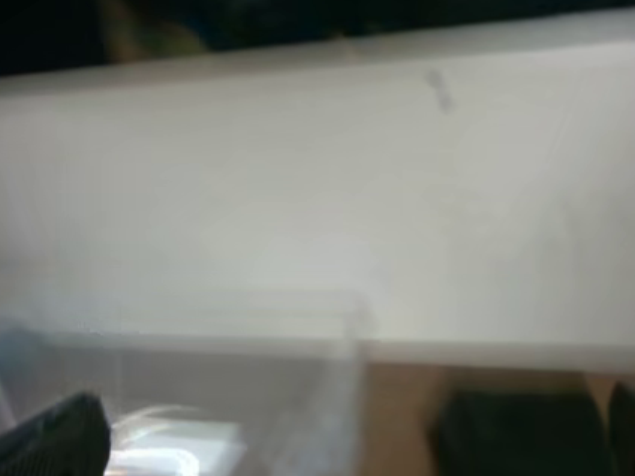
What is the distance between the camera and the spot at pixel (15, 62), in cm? Around 69.4 cm.
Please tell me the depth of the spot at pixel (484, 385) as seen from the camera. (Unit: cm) Its depth is about 53.6 cm.
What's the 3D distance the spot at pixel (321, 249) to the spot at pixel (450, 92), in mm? 254 mm
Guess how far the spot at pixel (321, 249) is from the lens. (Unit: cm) 64.8 cm or so.
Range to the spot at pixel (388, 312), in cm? Close to 64.6 cm.
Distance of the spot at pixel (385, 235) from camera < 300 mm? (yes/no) no
